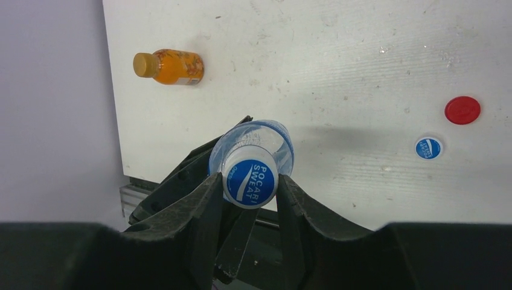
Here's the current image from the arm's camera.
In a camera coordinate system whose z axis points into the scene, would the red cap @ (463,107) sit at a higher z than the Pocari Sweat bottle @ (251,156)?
Yes.
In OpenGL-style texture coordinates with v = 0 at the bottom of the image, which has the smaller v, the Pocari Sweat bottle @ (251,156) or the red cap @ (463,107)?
The Pocari Sweat bottle.
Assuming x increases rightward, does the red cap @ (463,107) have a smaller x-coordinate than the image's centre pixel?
No.
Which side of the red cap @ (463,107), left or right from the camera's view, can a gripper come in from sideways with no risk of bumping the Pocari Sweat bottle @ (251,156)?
Right.
